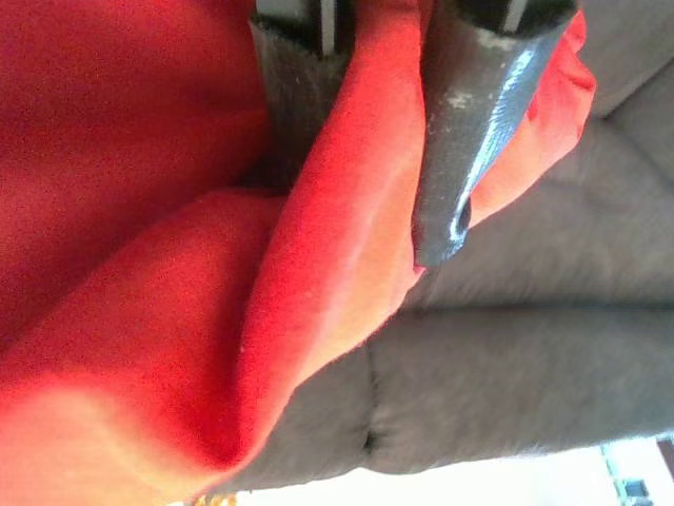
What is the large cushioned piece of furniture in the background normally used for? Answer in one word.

Sitting

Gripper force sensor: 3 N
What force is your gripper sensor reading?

My gripper force sensor reads 3 N.

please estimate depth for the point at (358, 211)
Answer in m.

0.054

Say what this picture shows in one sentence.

It shows two dark gripper fingers with a fold of red cloth between them, in front of what looks like a grey-brown sofa.

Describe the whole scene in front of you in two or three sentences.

A bright red-orange cloth fills the left side of my view, with a fold of it between the two dark fingers of my gripper. Behind it is a grey-brown padded surface with seams, which looks like a sofa. A very bright area shows along the bottom edge.

